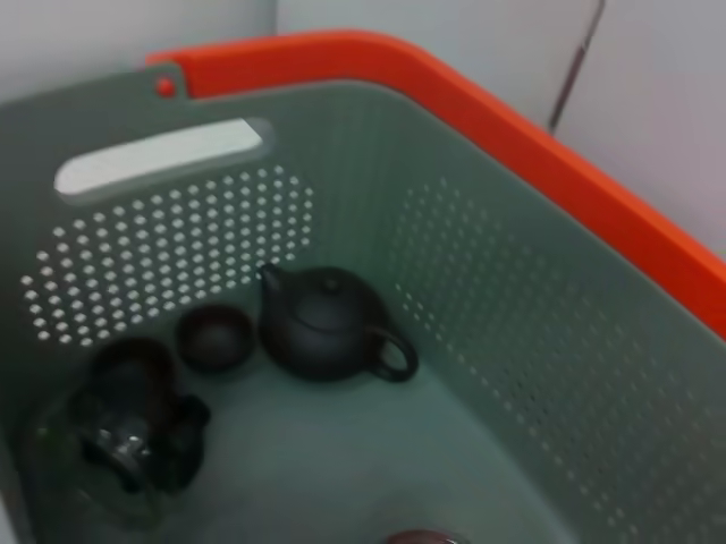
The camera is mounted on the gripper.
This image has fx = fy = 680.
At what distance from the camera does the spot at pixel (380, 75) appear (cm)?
36.3 cm
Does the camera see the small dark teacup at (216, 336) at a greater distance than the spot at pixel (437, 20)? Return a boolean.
false
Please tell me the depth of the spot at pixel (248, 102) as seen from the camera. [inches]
13.5 in
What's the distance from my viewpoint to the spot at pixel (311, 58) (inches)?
13.7 in
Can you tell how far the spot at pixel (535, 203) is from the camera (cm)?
32.2 cm
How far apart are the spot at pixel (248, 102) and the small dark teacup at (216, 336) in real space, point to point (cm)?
14.7 cm
